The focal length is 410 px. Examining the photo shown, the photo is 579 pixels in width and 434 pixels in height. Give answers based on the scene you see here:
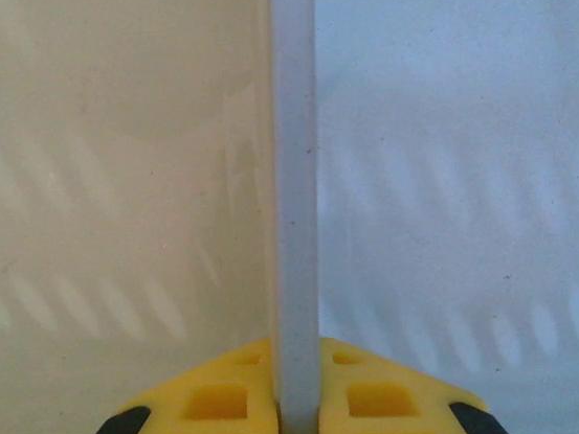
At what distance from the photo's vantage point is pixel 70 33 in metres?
0.132

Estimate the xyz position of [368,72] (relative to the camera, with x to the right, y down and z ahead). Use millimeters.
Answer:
(25, -46, 129)

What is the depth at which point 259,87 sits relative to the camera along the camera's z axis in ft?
0.431

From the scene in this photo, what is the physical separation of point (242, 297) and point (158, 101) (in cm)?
7.2

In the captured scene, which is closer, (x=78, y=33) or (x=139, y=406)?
(x=139, y=406)

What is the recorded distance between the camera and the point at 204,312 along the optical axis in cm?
14.6

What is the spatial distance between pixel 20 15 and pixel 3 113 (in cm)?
3.2

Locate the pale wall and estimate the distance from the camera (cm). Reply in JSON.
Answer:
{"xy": [294, 162], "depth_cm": 5.7}

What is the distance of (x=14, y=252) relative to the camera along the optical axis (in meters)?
0.144

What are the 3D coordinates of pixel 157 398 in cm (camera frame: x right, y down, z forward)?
(-2.1, 2.9, 6.7)

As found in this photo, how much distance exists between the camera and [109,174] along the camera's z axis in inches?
5.46

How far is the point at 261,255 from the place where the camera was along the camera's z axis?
0.142 metres

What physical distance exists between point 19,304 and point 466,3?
0.599 feet

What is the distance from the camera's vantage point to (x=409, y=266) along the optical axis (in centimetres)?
14.0

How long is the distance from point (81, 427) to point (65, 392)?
0.55 inches

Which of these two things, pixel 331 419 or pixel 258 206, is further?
pixel 258 206

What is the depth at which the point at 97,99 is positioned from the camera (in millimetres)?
135
